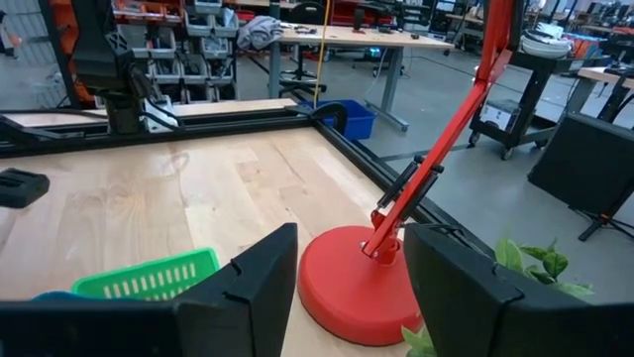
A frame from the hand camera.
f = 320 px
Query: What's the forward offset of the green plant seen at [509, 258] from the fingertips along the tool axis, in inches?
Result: 2.7in
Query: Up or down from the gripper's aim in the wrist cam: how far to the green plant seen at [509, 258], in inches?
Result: Down: 2.3in
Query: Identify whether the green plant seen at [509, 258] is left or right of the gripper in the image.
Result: Right
